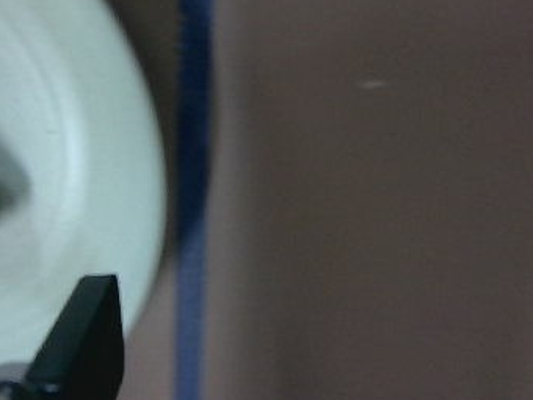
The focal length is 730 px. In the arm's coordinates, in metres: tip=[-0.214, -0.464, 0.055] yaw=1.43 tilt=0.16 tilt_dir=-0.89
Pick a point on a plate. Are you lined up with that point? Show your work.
Plate: pixel (54, 105)
Spot straight below the gripper: (350, 191)
Error right in the image ≈ -0.082 m
Error up in the image ≈ 0.028 m
Image right, in the arm's axes = (cos(yaw), sin(yaw)) = (cos(1.43), sin(1.43)) = (0.140, 0.990)
Image up, in the arm's axes = (-sin(yaw), cos(yaw)) = (-0.990, 0.140)
Move = error right × image right + error up × image up = -0.082 × (0.140, 0.990) + 0.028 × (-0.990, 0.140) = (-0.039, -0.077) m
Target = tip + move = (-0.214, -0.464) + (-0.039, -0.077) = (-0.253, -0.541) m
Distance to move = √((-0.039)² + (-0.077)²) = 0.086 m
Lined up (within 0.02 m)? 0.086 ≥ 0.02, so no
